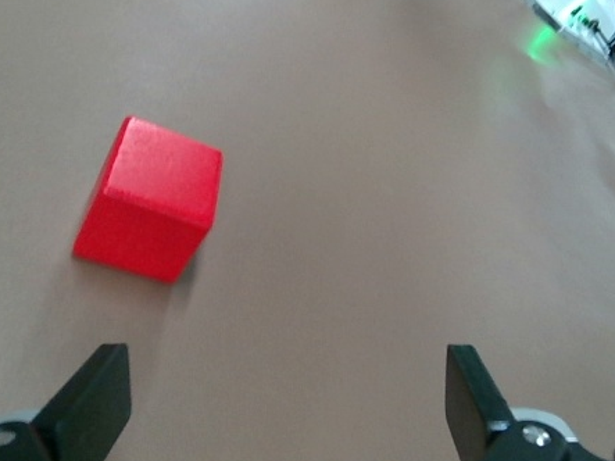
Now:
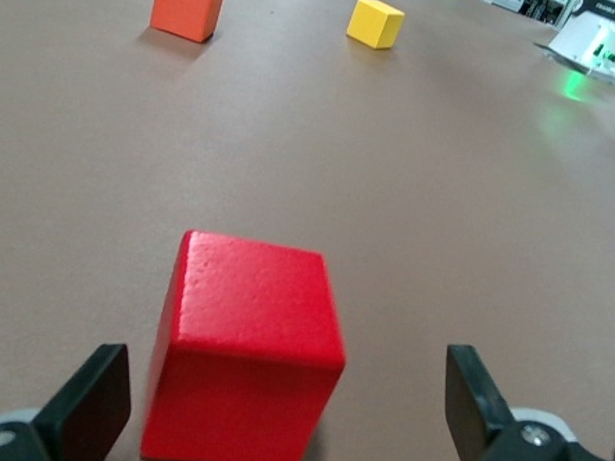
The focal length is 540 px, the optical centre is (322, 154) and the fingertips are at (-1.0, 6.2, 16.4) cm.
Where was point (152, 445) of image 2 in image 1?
[80, 248]
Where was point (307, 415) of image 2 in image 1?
[182, 253]
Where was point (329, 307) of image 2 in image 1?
[213, 189]
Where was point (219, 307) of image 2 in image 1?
[137, 174]
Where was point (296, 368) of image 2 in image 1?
[179, 222]
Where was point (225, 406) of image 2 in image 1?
[130, 235]
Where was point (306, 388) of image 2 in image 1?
[184, 235]
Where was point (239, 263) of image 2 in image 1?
[159, 147]
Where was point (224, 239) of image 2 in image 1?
[153, 127]
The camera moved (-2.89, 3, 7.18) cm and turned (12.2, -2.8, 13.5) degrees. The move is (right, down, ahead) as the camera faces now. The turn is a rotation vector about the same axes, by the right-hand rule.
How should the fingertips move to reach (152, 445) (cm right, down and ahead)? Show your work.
In image 1: (80, 248)
Lens distortion: small
Corrected for the turn = (80, 248) rotated by (-12.2, 2.8, -13.5) degrees = (138, 424)
Shift in y = 424 − 445 = -21 px
Pixels from centre = 424 − 154 = 270 px
Depth = (focal length × move down − pixels from centre × move ahead) / shift = (540 × 3 − 270 × 7.18) / (-21) = (1620 − 1938.6) / (-21) = -318.6 / (-21) = 15.2 cm
Right of the camera ≈ -4.9 cm
Down from the camera ≈ 8.3 cm
From the fingertips = (right, down, depth) − fingertips = (-4.9, 8.3, 15.2) − (-1.0, 6.2, 16.4) = (-3.9, 2.1, -1.2) cm
Would the fingertips close on that exact spot? no
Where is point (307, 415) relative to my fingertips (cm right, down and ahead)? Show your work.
In image 1: (182, 253)
Lens distortion: small
Corrected for the turn = (182, 253) rotated by (-12.2, 2.8, -13.5) degrees = (243, 405)
Shift in x = 243 − 307 = -64 px
Pixels from centre = 243 − 322 = -79 px
Depth = (focal length × move right − pixels from centre × move ahead) / shift = (540 × (-2.89) − (-79) × 7.18) / (-64) = (-1560.6 − (-567.22)) / (-64) = -993.38 / (-64) = 15.5 cm
Right of the camera = (x − centre x) × depth / focal length = (307 − 322) × 15.5 / 540 = -0.4 cm
Down from the camera = (y − centre y) × depth / focal length = (415 − 154) × 15.5 / 540 = 7.5 cm
From the fingertips = (right, down, depth) − fingertips = (-0.4, 7.5, 15.5) − (-1.0, 6.2, 16.4) = (0.6, 1.3, -0.9) cm
Would the fingertips close on that exact spot? maybe
